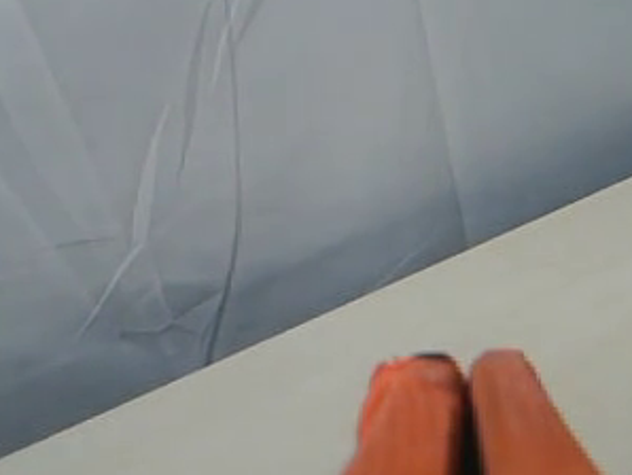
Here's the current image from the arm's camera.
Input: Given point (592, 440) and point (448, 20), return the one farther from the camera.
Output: Point (448, 20), it's more distant.
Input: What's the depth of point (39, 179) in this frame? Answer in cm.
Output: Its depth is about 71.1 cm.
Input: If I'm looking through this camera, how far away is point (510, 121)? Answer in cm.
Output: About 83.2 cm from the camera.
